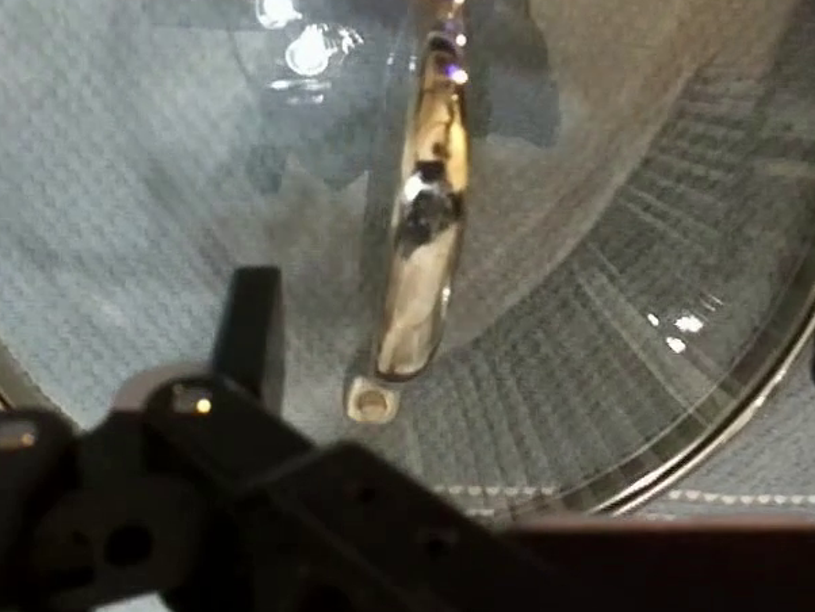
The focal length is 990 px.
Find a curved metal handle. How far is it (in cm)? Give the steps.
Pixel: (427, 225)
Edges: (402, 148), (468, 154)
Size in the image = sqrt((468 - 402)^2 + (154 - 148)^2) = 66 px
Physical size ≈ 1.3 cm
Depth = focal length * physical size / size in the image = 990 * 1.3 / 66 = 19.5 cm
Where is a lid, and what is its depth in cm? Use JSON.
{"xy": [150, 46], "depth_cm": 24.3}
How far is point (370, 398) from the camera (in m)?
0.24
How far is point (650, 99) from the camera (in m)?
0.25
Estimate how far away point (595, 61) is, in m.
0.25
